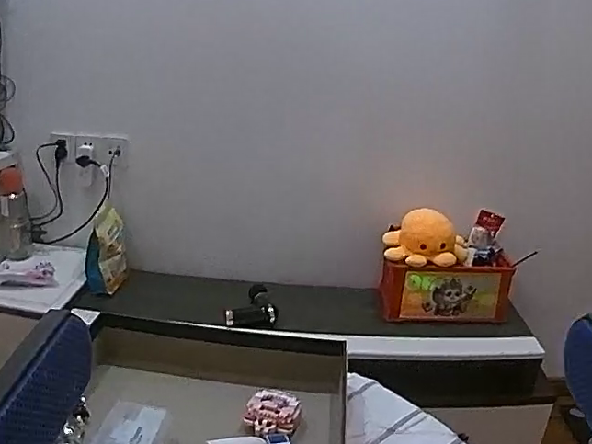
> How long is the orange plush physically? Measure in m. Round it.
0.2 meters
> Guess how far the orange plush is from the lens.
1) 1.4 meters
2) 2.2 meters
1)
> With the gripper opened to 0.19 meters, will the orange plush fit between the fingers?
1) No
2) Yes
2)
